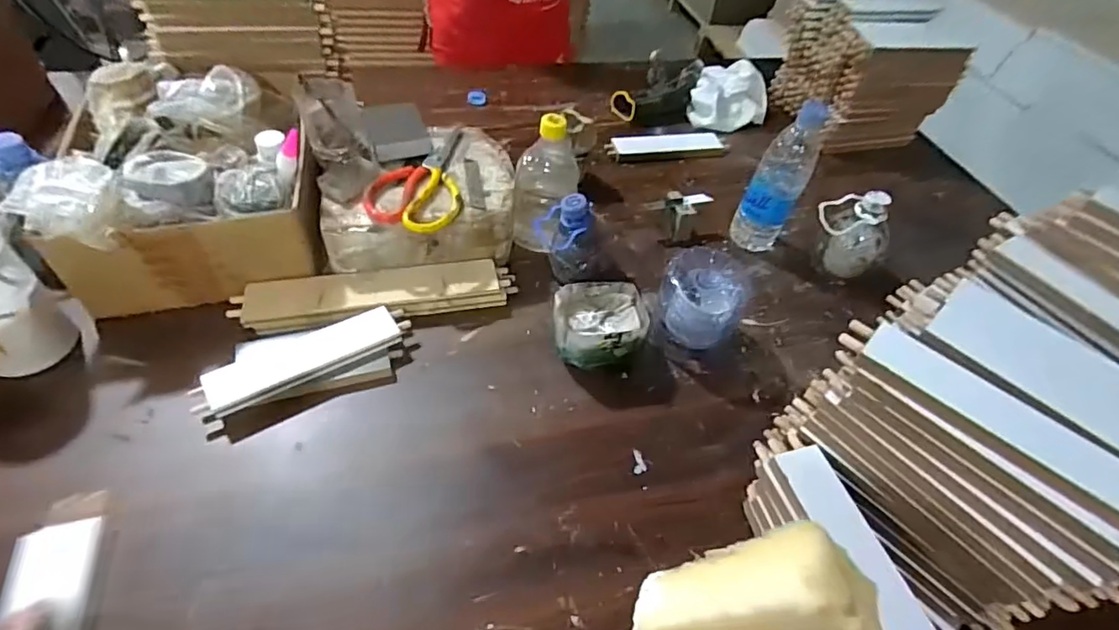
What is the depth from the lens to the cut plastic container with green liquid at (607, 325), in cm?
64.1
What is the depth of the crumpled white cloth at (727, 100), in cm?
103.9
